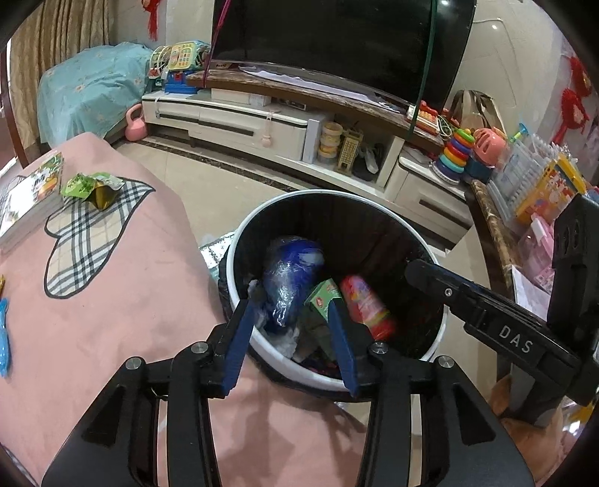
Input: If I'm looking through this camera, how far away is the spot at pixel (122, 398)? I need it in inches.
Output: About 2 in.
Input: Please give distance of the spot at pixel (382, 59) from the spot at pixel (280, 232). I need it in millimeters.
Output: About 967 mm.
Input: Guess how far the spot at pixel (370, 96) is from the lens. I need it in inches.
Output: About 33 in.
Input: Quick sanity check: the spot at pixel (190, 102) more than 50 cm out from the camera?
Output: Yes.
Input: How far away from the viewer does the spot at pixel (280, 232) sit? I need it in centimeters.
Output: About 26 cm.
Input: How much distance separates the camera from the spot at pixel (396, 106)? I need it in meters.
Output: About 0.82 m.
